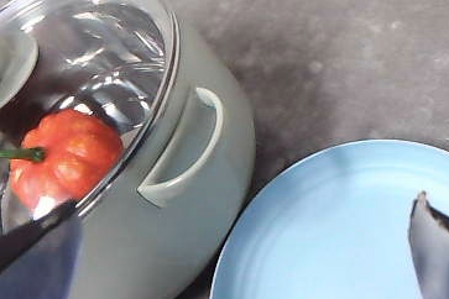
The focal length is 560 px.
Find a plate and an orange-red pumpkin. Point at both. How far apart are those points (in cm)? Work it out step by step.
Plate: at (360, 271), depth ≈ 35.3 cm
Orange-red pumpkin: at (66, 155), depth ≈ 37.6 cm
Offset in the image plane ≈ 20.6 cm
Depth offset = 37.6 - 35.3 = 2.3 cm
Distance = √(offset in the image plane² + depth offset²) = √(20.6² + 2.3²) = 20.7 cm
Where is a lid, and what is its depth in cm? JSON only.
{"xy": [106, 53], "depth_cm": 45.6}
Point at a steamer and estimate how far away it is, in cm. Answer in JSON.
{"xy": [176, 234], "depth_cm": 34.0}
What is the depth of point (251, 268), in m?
0.378
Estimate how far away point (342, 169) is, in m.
0.383
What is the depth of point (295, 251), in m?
0.378
